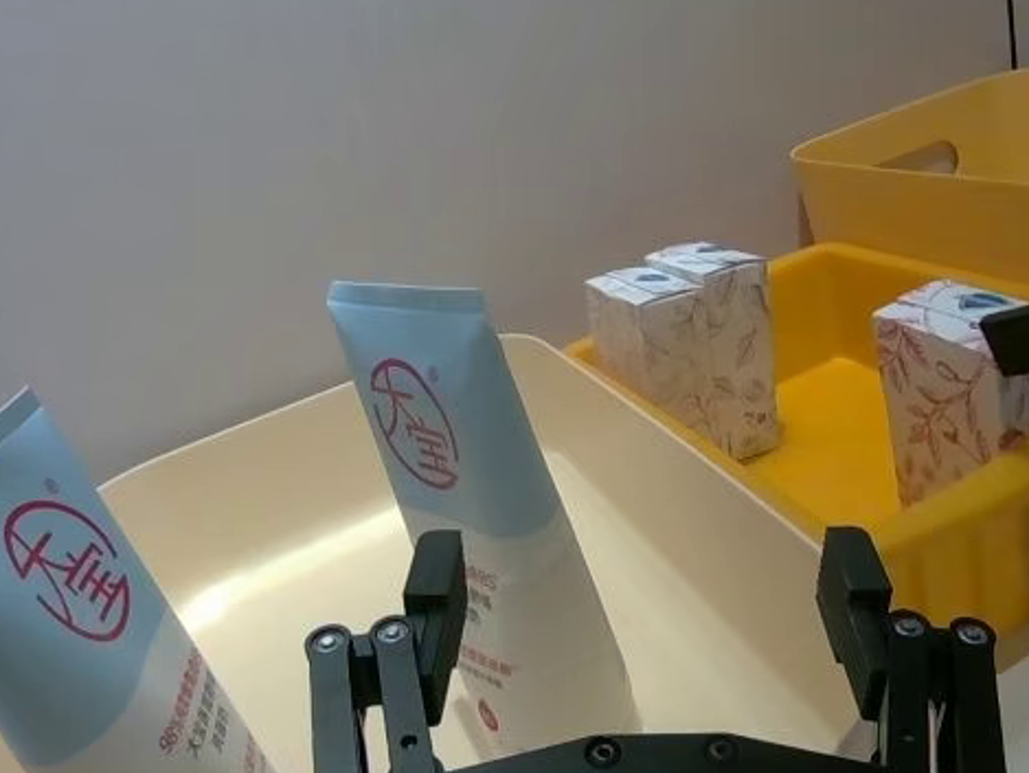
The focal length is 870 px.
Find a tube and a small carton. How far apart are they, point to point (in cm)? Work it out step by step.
Tube: pixel (34, 589), depth ≈ 18.7 cm
Small carton: pixel (731, 277), depth ≈ 39.4 cm
Gap across the image ≈ 20.4 cm
Depth gap = 39.4 - 18.7 = 20.7 cm
Total distance = √(gap across the image² + depth gap²) = √(20.4² + 20.7²) = 29.1 cm
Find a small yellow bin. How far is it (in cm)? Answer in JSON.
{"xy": [902, 194], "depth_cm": 42.4}
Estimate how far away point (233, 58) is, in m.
0.399
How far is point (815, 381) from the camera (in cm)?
49.4
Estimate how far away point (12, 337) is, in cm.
39.8
